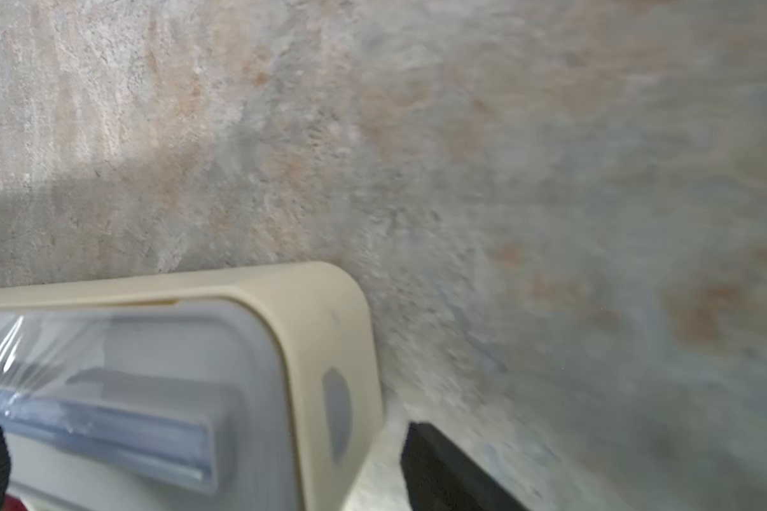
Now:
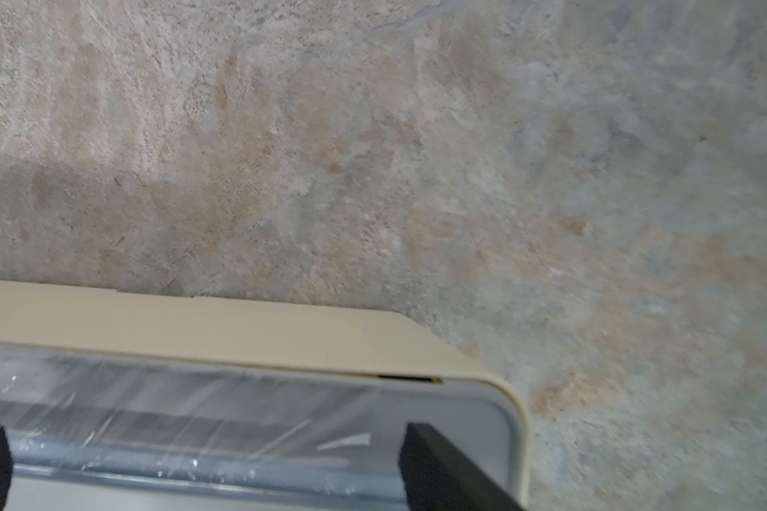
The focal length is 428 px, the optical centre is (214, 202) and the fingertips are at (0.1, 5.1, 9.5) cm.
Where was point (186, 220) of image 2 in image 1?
[147, 188]
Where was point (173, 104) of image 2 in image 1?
[120, 88]
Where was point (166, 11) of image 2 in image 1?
[102, 15]
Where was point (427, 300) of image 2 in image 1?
[417, 196]
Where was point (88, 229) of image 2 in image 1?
[86, 222]
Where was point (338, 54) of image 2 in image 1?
out of view
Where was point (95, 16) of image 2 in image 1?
[64, 48]
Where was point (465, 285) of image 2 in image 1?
[470, 157]
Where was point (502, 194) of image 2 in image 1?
[489, 6]
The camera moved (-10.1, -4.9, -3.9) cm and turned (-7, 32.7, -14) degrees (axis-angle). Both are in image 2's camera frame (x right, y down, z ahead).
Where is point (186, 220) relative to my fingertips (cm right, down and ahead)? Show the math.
Same point in image 1: (147, 188)
Lens distortion: small
Without the rotation = (147, 188) rotated by (7, -32.7, 14) degrees = (-151, 63)
Shift in x = -151 - 186 = -337 px
Pixels from centre = -151 - 214 = -365 px
Depth = (focal length × move right - pixels from centre × move ahead) / shift = (428 × (-10.1) - (-365) × (-3.9)) / (-337) = (-4322.8 - 1423.5) / (-337) = -5746.3 / (-337) = 17.1 cm
Right of the camera = (x - centre x) × depth / focal length = (186 - 214) × 17.1 / 428 = -1.1 cm
Down from the camera = (y - centre y) × depth / focal length = (220 - 202) × 17.1 / 428 = 0.7 cm
From the fingertips = (right, down, depth) - fingertips = (-1.1, 0.7, 17.1) - (0.1, 5.1, 9.5) = (-1.2, -4.4, 7.6) cm
Between the fingers? no
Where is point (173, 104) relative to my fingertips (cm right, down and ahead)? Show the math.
Same point in image 1: (120, 88)
Lens distortion: small
Without the rotation = (120, 88) rotated by (7, -32.7, 14) degrees = (-169, -91)
Shift in x = -169 - 173 = -342 px
Pixels from centre = -169 - 214 = -383 px
Depth = (focal length × move right - pixels from centre × move ahead) / shift = (428 × (-10.1) - (-383) × (-3.9)) / (-342) = (-4322.8 - 1493.7) / (-342) = -5816.5 / (-342) = 17.0 cm
Right of the camera ≈ -1.6 cm
Down from the camera ≈ -3.6 cm
From the fingertips = (right, down, depth) - fingertips = (-1.6, -3.6, 17.0) - (0.1, 5.1, 9.5) = (-1.7, -8.7, 7.5) cm
Between the fingers? no
